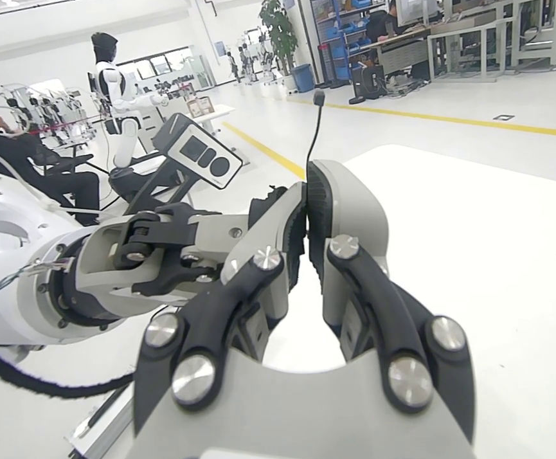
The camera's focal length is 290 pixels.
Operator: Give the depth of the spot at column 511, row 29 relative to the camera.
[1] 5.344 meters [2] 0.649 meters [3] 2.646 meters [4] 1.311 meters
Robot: [3] 2.646 meters
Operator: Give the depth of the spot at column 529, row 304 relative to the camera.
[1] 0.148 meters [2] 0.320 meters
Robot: [2] 0.320 meters
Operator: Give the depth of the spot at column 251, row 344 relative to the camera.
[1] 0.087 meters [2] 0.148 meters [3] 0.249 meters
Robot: [1] 0.087 meters
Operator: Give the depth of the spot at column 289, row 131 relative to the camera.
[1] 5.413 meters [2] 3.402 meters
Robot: [2] 3.402 meters
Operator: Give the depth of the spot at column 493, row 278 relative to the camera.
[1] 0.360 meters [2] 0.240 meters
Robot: [1] 0.360 meters
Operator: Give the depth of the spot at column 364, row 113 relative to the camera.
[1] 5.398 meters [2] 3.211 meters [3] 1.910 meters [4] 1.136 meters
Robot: [2] 3.211 meters
